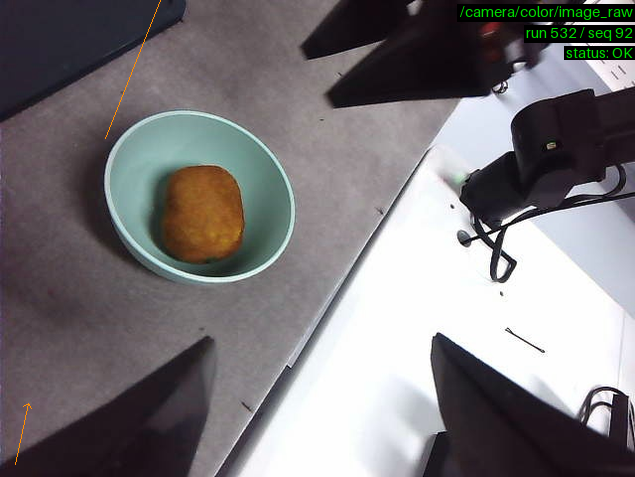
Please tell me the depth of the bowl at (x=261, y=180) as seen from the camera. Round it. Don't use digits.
thirty-three centimetres

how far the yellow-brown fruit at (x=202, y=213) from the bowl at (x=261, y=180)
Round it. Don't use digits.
six centimetres

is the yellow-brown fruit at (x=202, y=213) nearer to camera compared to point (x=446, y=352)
no

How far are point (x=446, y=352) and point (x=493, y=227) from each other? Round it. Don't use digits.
forty-one centimetres

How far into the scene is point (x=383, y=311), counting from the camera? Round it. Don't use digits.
thirty-nine centimetres

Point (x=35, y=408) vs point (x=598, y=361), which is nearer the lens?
point (x=35, y=408)

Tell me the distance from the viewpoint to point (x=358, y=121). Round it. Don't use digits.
forty-seven centimetres

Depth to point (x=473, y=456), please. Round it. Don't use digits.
ten centimetres

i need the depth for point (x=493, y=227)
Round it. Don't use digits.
forty-nine centimetres

